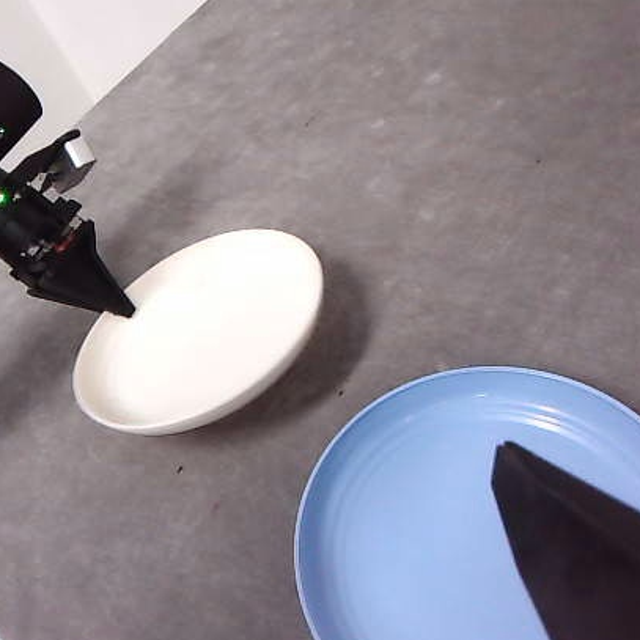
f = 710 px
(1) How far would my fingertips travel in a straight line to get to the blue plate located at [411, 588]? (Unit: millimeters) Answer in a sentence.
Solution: The blue plate located at [411, 588] is located 291 millimeters from the end effector's fingertips.
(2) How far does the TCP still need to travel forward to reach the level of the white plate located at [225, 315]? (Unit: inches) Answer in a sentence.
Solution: Along where the gripper points, the separation between its tips and the white plate located at [225, 315] is 15.1 inches.
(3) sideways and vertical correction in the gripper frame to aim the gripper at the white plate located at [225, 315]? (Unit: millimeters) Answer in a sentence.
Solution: To line the gripper up with the white plate located at [225, 315] in its own frame, it should move 5 millimeters left and 132 millimeters down.
